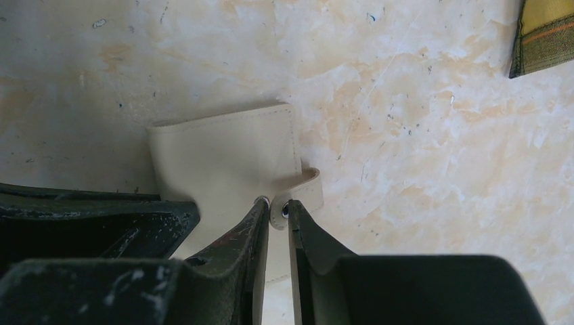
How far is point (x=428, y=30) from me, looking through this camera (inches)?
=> 7.2 in.
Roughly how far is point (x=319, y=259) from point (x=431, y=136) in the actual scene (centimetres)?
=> 16.7 cm.
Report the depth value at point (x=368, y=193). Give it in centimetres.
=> 20.2 cm.
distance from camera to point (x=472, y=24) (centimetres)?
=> 19.2 cm.
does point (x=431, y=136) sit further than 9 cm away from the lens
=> Yes.
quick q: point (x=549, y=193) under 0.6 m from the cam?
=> Yes.
